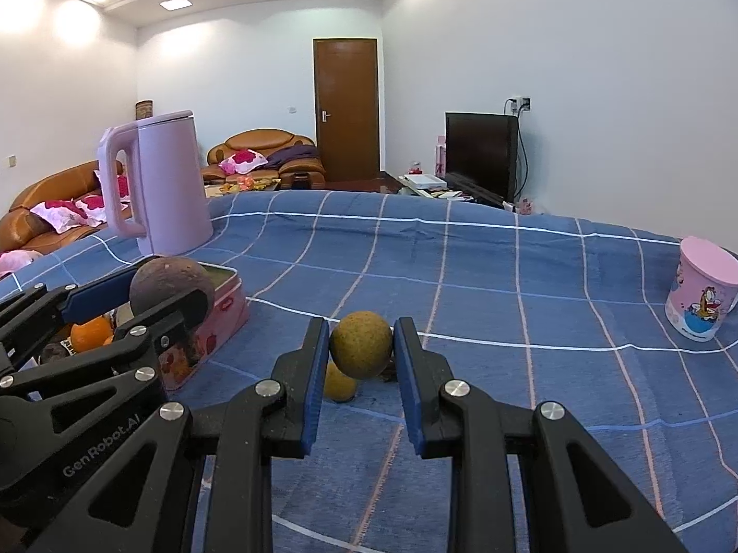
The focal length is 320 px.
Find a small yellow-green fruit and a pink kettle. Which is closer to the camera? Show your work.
Small yellow-green fruit: pixel (361, 337), depth ≈ 11.5 cm
Pink kettle: pixel (170, 222), depth ≈ 42.1 cm
Compare the depths: 11.5 < 42.1
Answer: small yellow-green fruit
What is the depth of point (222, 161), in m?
3.339
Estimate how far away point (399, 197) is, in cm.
43.6
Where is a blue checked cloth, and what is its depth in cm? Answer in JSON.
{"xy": [535, 309], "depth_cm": 28.1}
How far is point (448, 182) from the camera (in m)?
2.099
